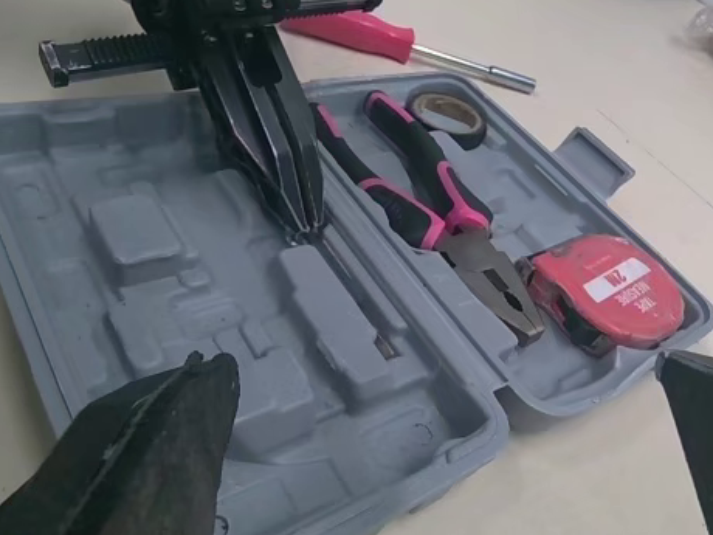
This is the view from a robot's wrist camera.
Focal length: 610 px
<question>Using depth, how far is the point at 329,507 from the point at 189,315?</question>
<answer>About 7.7 centimeters apart.</answer>
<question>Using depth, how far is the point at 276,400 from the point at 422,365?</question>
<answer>About 5.2 centimeters apart.</answer>
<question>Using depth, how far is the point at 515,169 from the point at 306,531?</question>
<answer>About 21.9 centimeters apart.</answer>
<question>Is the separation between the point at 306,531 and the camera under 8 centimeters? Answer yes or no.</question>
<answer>no</answer>
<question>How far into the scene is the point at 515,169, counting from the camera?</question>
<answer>Looks like 30.9 centimeters.</answer>
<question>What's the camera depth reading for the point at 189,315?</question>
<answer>That's 20.1 centimeters.</answer>
